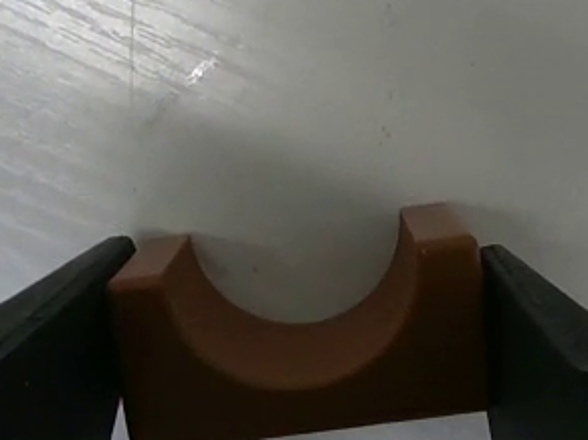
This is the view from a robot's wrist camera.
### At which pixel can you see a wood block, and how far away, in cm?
(300, 368), 14cm

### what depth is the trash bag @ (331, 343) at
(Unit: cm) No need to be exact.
no trash bag visible

